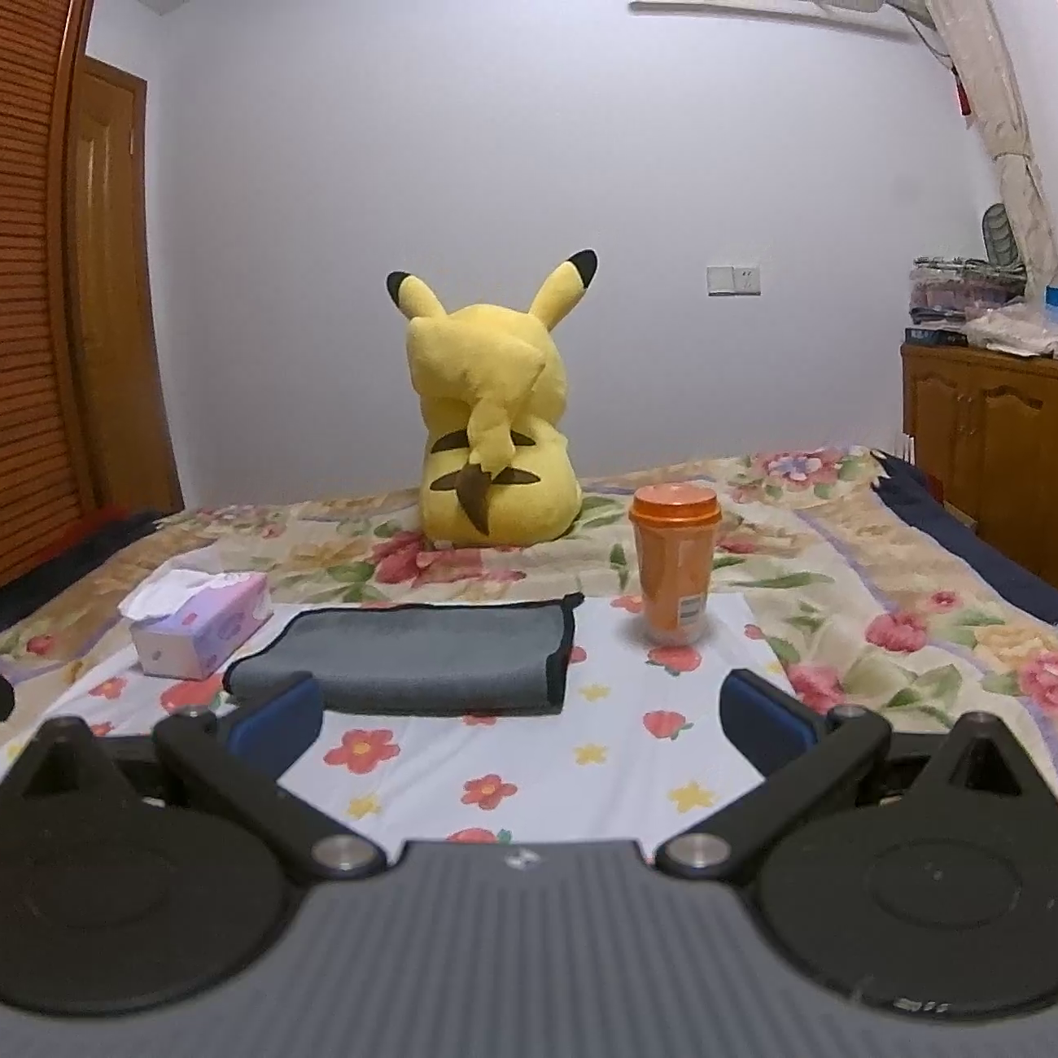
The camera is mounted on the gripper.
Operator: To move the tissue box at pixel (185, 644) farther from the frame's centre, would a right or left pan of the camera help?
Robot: right
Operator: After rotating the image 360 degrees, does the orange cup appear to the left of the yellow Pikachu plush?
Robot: no
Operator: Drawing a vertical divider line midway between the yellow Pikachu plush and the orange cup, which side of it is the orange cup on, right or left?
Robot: right
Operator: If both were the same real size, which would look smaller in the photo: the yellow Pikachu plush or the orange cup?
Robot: the yellow Pikachu plush
